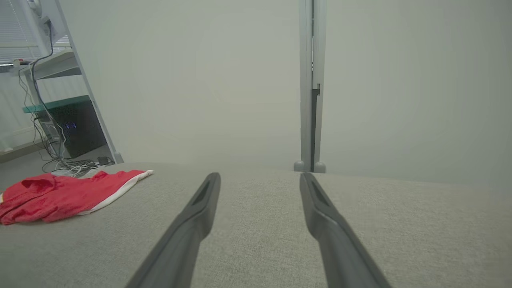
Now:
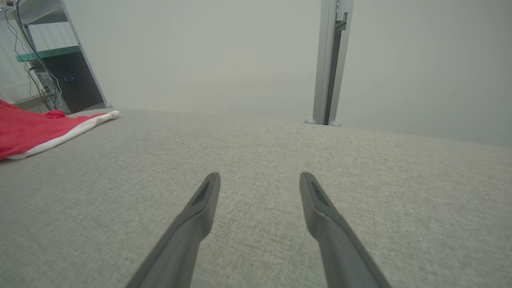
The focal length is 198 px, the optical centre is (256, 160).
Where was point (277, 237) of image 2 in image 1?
[288, 254]
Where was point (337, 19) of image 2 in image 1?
[312, 87]
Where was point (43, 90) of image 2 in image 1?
[45, 138]
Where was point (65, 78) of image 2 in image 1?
[68, 126]
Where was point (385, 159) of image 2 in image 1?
[348, 201]
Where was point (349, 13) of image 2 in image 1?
[321, 84]
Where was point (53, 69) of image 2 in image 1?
[57, 118]
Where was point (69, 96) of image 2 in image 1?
[70, 142]
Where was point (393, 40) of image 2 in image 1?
[356, 101]
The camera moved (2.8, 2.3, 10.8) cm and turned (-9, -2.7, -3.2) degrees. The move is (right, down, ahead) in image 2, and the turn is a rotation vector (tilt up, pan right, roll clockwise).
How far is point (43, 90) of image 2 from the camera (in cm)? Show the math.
Same point in image 1: (45, 138)
Lens distortion: too large to triangulate
Depth by eye ~ 140.8 cm
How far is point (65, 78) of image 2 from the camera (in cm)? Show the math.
Same point in image 1: (68, 126)
Lens distortion: too large to triangulate
Depth by eye ~ 144.7 cm
